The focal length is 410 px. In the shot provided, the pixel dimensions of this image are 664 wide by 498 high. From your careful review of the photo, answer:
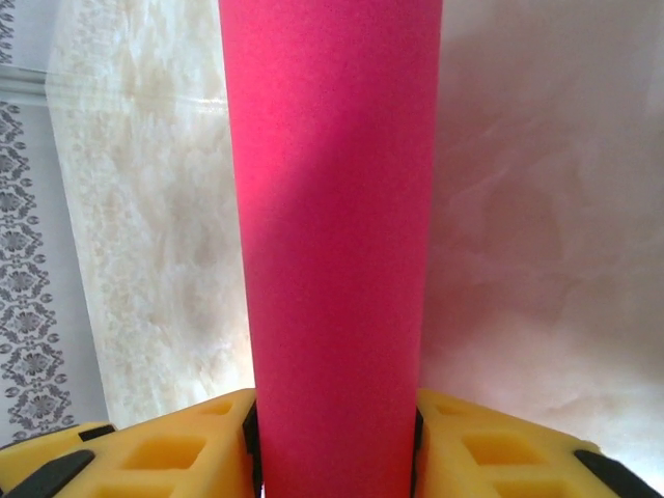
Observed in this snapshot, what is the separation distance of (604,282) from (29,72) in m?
0.78

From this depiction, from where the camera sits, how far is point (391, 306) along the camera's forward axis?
0.204ft

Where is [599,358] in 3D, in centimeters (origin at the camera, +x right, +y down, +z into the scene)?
(6.8, 2.7, 10.3)

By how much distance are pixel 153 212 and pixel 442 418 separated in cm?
31.1

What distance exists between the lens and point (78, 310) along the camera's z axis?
1.997 feet

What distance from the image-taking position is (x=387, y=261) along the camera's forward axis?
6.0cm

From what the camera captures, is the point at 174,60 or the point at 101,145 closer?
the point at 174,60

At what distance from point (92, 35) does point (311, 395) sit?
0.47 meters

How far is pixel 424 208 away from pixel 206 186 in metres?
0.21

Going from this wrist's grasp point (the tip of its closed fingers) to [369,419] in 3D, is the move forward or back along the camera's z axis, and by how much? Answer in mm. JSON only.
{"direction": "back", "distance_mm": 26}

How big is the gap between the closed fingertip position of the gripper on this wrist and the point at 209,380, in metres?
0.22

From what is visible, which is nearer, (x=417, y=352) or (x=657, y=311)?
(x=417, y=352)

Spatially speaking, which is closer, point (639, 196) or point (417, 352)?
point (417, 352)

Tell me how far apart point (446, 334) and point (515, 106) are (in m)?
0.07

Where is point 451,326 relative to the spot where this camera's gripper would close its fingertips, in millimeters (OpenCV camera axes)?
(39, -11, 41)

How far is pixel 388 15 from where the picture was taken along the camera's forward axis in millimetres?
51

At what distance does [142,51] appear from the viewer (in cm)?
30.3

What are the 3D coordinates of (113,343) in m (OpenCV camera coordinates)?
(-0.263, 0.109, 0.488)

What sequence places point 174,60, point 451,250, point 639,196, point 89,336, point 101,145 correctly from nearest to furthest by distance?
point 639,196, point 451,250, point 174,60, point 101,145, point 89,336

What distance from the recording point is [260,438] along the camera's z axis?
0.264ft

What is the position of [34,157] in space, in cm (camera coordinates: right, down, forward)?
(-45.7, -14.8, 62.0)

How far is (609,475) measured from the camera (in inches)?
2.22

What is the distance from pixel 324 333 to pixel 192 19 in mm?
247

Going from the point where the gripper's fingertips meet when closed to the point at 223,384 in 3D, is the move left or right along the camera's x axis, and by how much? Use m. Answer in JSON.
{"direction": "left", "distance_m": 0.072}

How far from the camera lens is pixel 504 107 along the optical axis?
4.42 inches

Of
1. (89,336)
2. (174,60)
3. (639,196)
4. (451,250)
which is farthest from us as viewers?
(89,336)

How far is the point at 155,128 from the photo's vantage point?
0.995 feet
